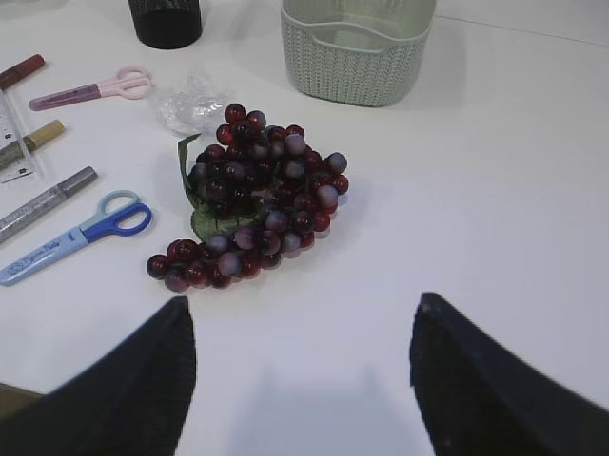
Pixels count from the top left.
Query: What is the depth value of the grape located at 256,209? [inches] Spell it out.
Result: Sixteen inches.
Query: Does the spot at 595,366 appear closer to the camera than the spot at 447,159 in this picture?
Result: Yes.
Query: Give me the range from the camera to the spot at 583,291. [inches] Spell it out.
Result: Fifteen inches.
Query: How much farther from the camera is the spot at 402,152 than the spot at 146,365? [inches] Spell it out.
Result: Fifteen inches.
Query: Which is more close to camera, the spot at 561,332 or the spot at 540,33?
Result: The spot at 561,332.
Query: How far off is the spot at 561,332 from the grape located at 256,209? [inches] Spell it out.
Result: Ten inches.
